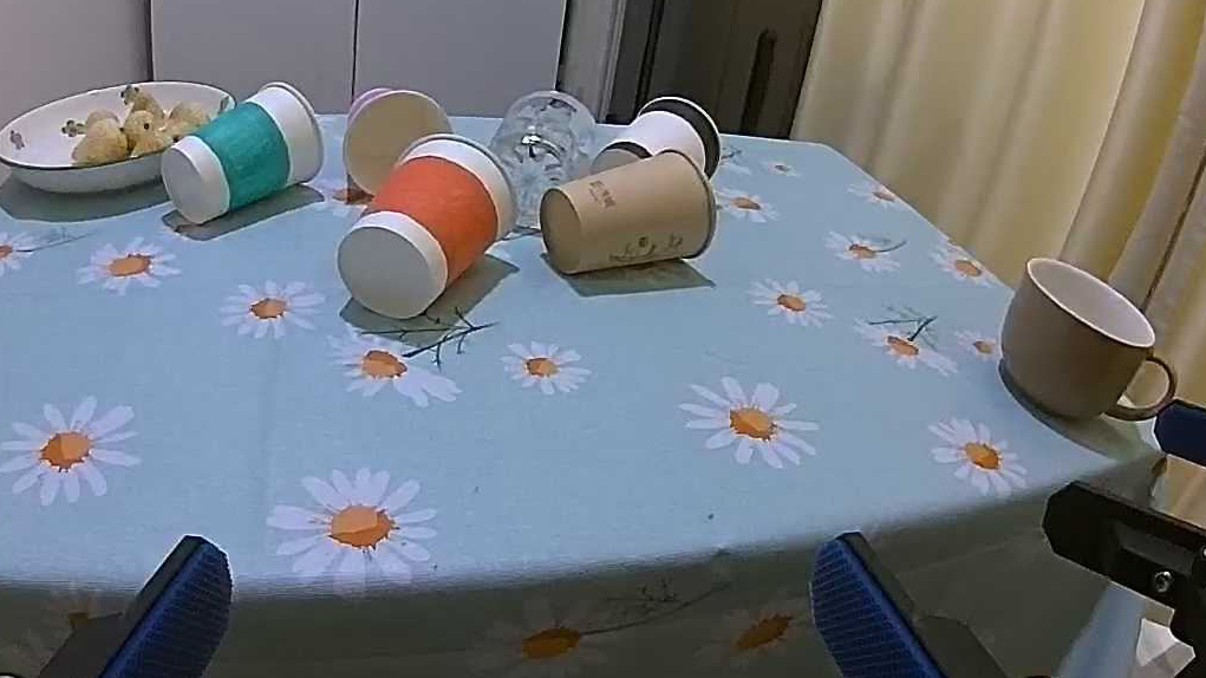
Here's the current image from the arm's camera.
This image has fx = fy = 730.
The dark lid at (702, 124) lies at a distance from the brown paper cup at (626, 228) of about 0.163 metres.
A gripper closing on the orange-sleeved cup at (425, 240) needs an opening of about 0.062 metres.
The direct distance between the teal-sleeved cup at (242, 151) and the tan mug at (1075, 356) works out to 0.510 metres.
The distance between the lens and the brown paper cup at (626, 228) is 0.403 metres.
